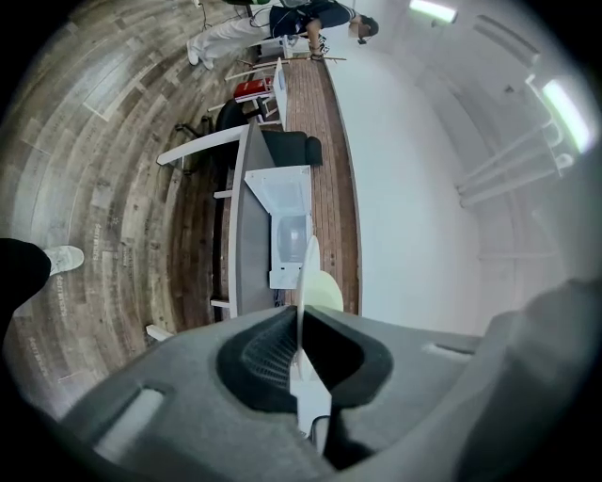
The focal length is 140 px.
The distance between the camera and the spot at pixel (217,261) comes out to 4.3 feet.
The straight-line distance between the spot at pixel (217,261) and the spot at pixel (390,265) is 5.4 feet.
From the look of it, the spot at pixel (381,139) is 4.0 feet from the camera.
